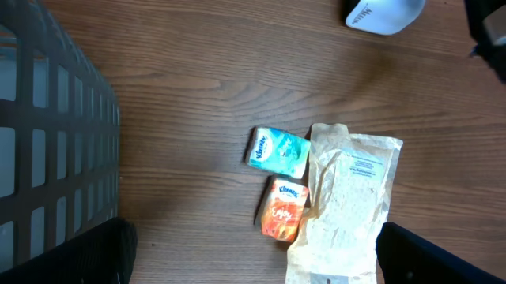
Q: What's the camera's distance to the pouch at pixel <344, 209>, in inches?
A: 13.3
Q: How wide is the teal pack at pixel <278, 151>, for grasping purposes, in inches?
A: 3.1
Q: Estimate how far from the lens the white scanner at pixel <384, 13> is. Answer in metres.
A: 0.336
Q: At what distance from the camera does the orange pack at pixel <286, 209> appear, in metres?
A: 0.333
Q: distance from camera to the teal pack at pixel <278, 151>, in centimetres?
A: 32.8
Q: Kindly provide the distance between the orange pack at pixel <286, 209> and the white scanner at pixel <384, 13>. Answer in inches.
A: 11.4
